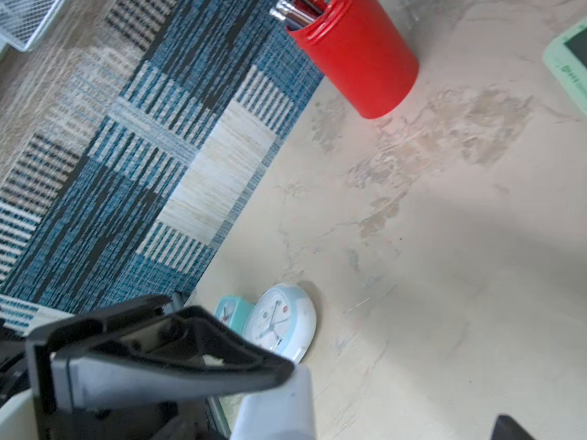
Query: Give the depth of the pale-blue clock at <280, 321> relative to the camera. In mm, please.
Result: 421 mm
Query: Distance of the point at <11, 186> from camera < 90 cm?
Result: yes
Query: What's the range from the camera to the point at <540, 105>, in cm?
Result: 32.0 cm
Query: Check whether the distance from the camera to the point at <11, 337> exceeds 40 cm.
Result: no
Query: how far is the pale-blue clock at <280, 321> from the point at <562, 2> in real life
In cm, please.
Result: 44.9 cm
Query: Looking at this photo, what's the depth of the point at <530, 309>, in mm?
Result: 251 mm
